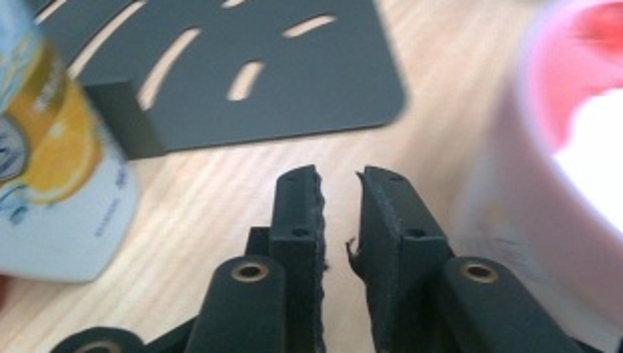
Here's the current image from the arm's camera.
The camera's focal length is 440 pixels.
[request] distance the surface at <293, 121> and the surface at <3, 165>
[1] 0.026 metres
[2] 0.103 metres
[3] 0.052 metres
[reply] 2
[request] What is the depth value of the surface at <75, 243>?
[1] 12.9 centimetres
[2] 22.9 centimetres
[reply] 1
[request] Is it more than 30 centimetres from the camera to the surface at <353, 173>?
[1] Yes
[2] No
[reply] 2
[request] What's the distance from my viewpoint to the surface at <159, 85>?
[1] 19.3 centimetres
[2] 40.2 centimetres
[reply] 1
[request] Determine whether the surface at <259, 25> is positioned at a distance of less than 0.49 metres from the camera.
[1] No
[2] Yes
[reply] 2
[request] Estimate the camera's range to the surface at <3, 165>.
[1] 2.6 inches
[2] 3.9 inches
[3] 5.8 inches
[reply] 2
